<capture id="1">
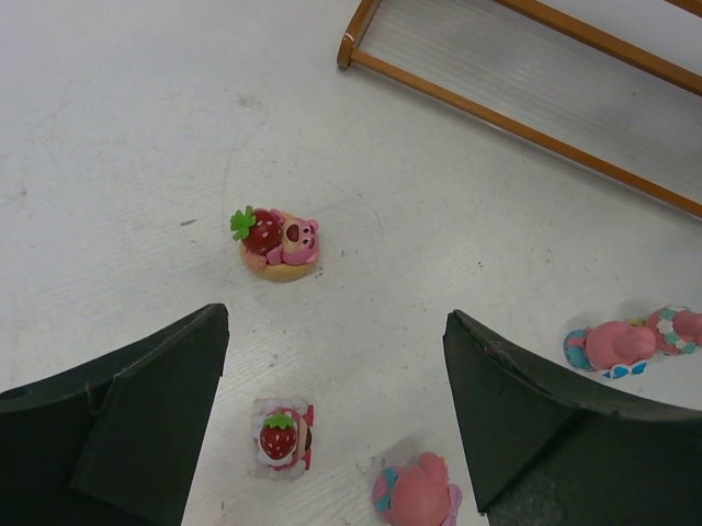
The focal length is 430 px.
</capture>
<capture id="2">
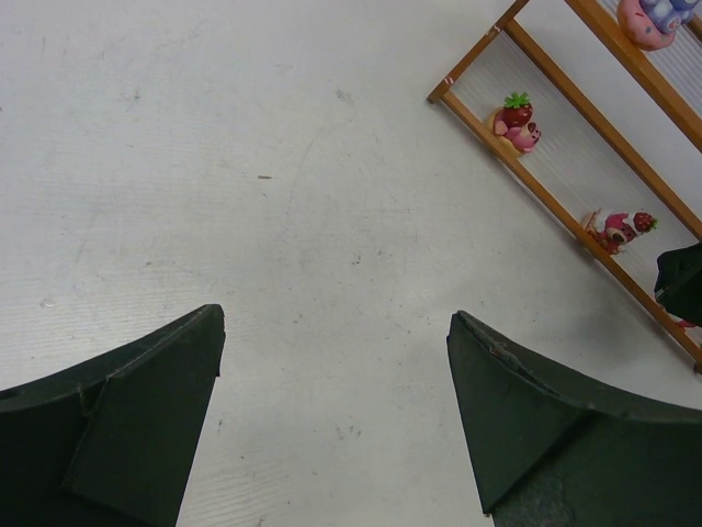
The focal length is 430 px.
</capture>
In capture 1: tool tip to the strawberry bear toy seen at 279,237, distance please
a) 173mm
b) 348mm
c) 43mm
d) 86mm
a)
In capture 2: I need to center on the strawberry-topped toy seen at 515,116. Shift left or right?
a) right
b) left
a)
